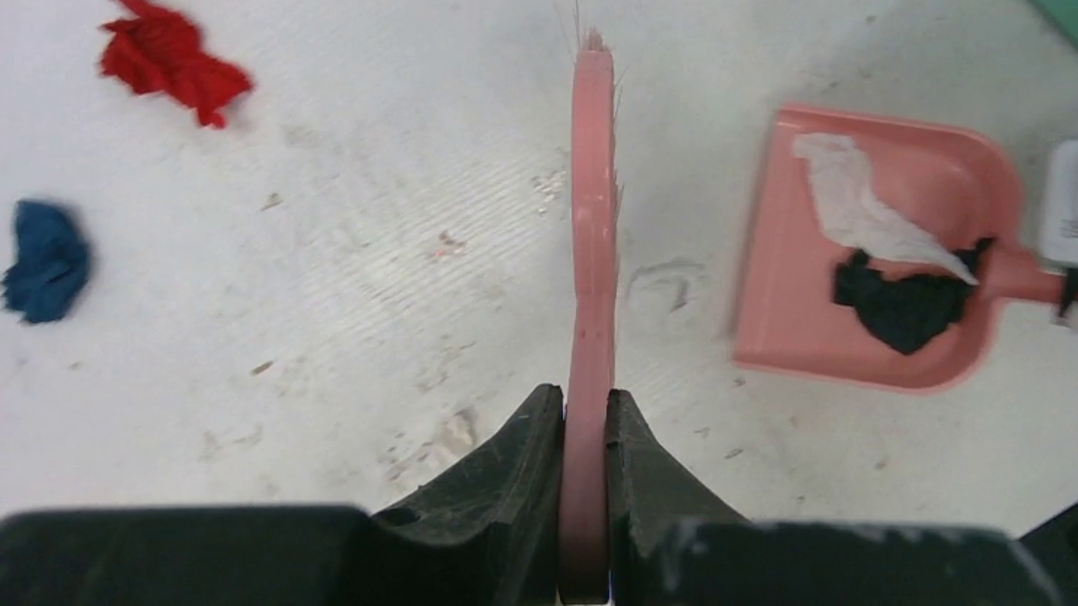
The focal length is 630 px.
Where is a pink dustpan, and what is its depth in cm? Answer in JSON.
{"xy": [808, 306], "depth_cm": 37.2}
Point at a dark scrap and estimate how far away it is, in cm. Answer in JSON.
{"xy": [904, 303], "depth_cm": 34.7}
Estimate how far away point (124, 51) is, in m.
0.303
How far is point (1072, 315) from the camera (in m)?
0.187
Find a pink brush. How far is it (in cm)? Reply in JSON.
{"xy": [589, 235], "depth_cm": 15.0}
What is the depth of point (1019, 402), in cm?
39.7
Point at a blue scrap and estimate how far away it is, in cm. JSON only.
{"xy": [44, 264], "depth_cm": 31.8}
